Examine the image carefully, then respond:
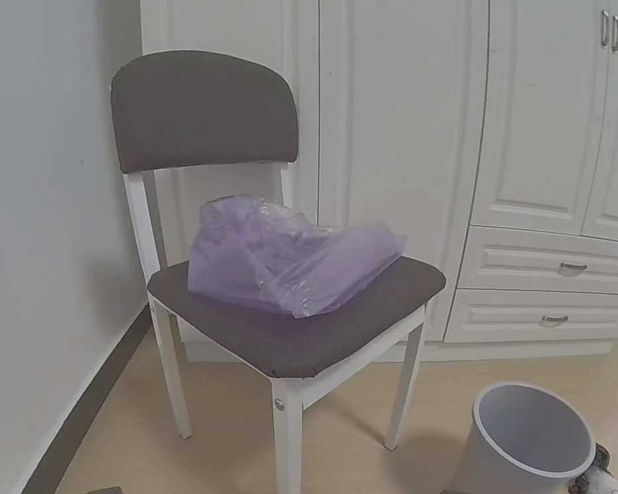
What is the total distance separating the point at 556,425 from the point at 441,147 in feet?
2.159

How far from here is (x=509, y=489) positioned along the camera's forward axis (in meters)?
0.413

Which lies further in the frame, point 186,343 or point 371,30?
point 186,343

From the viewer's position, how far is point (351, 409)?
813 mm

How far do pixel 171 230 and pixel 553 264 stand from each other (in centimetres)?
108.8

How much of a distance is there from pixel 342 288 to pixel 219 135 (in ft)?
1.288

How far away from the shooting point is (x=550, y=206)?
87.7 cm

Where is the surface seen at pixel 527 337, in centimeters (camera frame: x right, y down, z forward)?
(72.8, 26.3, 100.5)

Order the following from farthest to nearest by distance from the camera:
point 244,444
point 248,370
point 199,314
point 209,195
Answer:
point 248,370, point 209,195, point 244,444, point 199,314

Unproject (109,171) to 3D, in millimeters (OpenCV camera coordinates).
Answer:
(-602, -256, 966)

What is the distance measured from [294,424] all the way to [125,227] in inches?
37.81

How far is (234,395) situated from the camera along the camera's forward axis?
2.783 ft

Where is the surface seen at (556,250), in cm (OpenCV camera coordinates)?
(73.2, -2.1, 91.4)

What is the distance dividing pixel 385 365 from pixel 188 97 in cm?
88.7

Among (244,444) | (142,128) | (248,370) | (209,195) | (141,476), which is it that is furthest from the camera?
(248,370)

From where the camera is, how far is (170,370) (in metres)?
0.631

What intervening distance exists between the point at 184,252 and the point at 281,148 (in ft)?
1.205

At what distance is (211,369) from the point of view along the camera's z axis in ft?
3.126

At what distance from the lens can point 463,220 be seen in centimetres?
88.0

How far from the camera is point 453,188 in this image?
85.4cm

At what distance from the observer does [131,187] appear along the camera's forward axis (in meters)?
0.531

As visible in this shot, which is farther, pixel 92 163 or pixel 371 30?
pixel 92 163

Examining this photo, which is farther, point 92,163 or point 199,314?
point 92,163
